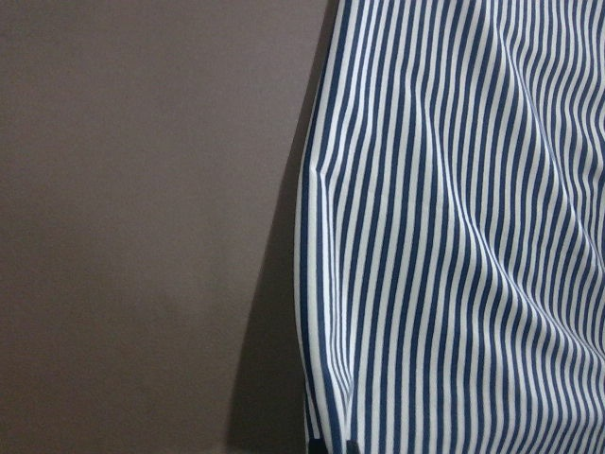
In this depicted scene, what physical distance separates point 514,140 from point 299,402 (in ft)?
0.57

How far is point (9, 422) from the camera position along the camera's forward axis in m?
0.14

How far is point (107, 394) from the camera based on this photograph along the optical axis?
0.15 m

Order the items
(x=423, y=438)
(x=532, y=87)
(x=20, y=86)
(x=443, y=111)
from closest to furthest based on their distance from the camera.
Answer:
(x=20, y=86)
(x=423, y=438)
(x=443, y=111)
(x=532, y=87)

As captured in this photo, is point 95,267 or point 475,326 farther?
point 475,326

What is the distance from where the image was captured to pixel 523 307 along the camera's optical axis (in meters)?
0.22

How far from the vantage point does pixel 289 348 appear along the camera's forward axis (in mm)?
175

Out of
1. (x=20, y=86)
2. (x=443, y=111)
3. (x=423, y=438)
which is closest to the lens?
(x=20, y=86)

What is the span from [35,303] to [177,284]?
0.05 meters

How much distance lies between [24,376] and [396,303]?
14.4 centimetres

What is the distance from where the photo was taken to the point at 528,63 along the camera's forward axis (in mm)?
240

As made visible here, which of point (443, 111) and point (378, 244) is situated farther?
point (443, 111)

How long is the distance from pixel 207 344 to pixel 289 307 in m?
0.04

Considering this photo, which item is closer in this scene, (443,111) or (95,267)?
(95,267)

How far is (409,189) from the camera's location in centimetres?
20.2

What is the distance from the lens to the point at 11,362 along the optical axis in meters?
0.14

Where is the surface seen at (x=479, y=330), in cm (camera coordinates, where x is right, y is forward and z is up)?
(8.5, 21.1, -4.8)

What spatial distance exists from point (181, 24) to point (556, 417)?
9.96 inches

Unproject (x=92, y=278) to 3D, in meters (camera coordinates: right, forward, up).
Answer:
(-0.073, 0.153, -0.017)

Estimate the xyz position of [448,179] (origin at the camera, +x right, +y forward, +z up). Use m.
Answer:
(0.071, 0.214, 0.024)

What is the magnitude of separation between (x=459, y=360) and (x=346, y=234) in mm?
82

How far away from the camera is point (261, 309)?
172mm

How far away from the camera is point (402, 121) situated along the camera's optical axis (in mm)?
206
